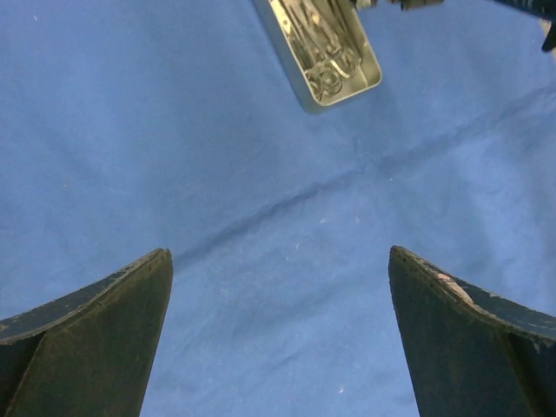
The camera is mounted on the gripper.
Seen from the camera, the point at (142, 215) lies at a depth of 33 cm.
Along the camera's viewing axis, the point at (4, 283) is 29 cm out.
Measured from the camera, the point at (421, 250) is 41 cm away.
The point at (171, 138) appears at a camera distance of 34 cm.
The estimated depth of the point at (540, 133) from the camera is 49 cm.
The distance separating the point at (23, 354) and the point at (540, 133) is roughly 59 cm.
